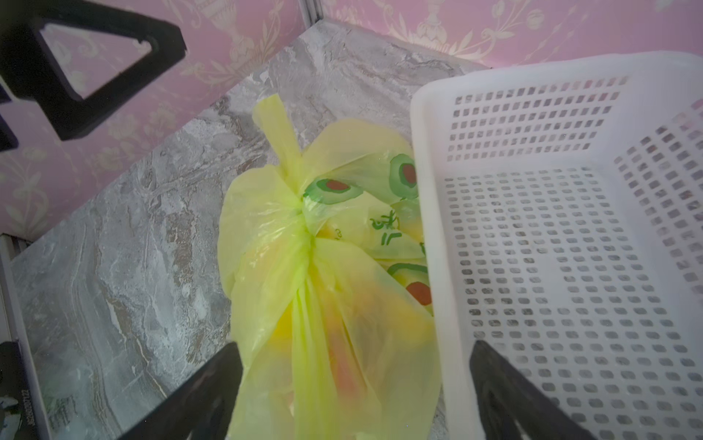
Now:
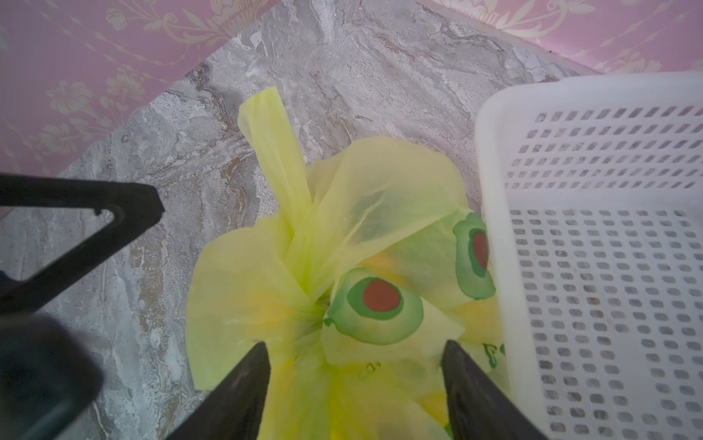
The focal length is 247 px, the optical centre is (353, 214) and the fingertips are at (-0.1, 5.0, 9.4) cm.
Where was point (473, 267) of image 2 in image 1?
[401, 180]
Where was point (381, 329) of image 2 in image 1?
[335, 197]
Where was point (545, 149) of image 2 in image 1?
[470, 125]
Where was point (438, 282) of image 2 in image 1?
[377, 187]
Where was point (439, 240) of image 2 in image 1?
[379, 165]
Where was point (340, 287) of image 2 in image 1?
[313, 181]
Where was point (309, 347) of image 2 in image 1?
[298, 221]
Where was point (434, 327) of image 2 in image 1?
[367, 199]
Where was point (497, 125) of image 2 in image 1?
[424, 107]
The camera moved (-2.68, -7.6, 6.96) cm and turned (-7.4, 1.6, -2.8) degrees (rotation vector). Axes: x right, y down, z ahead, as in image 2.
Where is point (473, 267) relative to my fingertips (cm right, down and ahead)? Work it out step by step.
Match in image 1: (401, 180)
Lens distortion: small
Without the rotation = (401, 180) rotated by (7.4, -1.6, 2.8) degrees = (397, 149)
Parallax in y = 149 - 267 = -118 px
Pixels from centre = 149 - 214 = -65 px
Depth = (focal length × move down - pixels from centre × move ahead) / parallax = (247 × (-7.6) - (-65) × 6.96) / (-118) = (-1877.2 - (-452.4)) / (-118) = -1424.8 / (-118) = 12.1 cm
Right of the camera ≈ 5.9 cm
Down from the camera ≈ 2.4 cm
From the fingertips = (right, down, depth) - fingertips = (5.9, 2.4, 12.1) - (-0.1, 5.0, 9.4) = (6.0, -2.6, 2.7) cm
Between the fingers? no
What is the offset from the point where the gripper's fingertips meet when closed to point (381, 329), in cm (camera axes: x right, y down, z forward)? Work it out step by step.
Match in image 1: (335, 197)
Lens distortion: small
Without the rotation = (335, 197) rotated by (7.4, -1.6, 2.8) degrees = (329, 163)
Parallax in y = 163 - 329 = -166 px
Pixels from centre = 163 - 214 = -51 px
Depth = (focal length × move down - pixels from centre × move ahead) / parallax = (247 × (-7.6) - (-51) × 6.96) / (-166) = (-1877.2 - (-354.96)) / (-166) = -1522.24 / (-166) = 9.2 cm
Right of the camera ≈ 1.0 cm
Down from the camera ≈ 4.0 cm
From the fingertips = (right, down, depth) - fingertips = (1.0, 4.0, 9.2) - (-0.1, 5.0, 9.4) = (1.1, -1.0, -0.2) cm
Between the fingers? maybe
